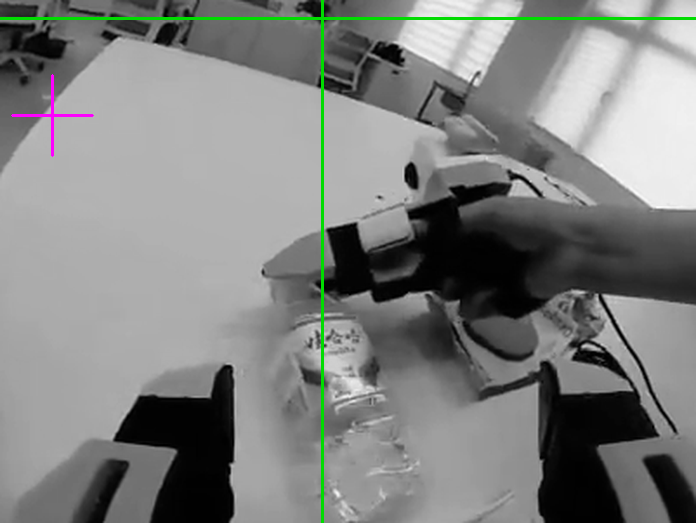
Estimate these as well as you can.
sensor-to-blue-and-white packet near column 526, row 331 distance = 1.2 feet
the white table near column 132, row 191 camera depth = 1.0 feet
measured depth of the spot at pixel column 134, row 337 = 0.7 feet
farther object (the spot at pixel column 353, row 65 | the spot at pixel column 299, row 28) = The spot at pixel column 353, row 65
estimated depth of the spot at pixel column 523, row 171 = 4.5 feet
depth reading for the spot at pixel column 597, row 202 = 7.1 feet
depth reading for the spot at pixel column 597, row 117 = 7.0 feet
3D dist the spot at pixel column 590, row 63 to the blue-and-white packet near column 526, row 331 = 9.6 feet
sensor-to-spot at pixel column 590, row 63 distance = 6.9 feet
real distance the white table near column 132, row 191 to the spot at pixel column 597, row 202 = 9.1 feet
